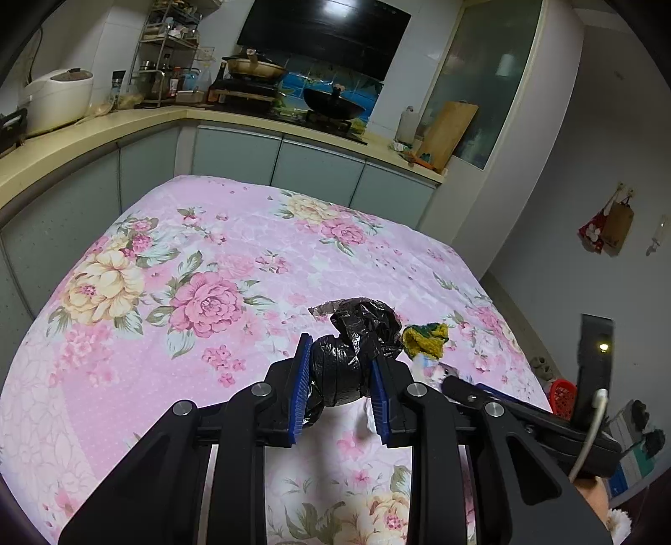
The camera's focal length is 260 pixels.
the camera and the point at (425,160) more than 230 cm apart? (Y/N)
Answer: N
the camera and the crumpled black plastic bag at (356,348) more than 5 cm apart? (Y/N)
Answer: Y
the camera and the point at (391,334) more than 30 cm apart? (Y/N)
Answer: N
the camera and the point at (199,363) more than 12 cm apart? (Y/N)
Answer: Y
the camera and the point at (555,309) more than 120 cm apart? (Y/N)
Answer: Y
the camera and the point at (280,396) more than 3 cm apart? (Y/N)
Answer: Y
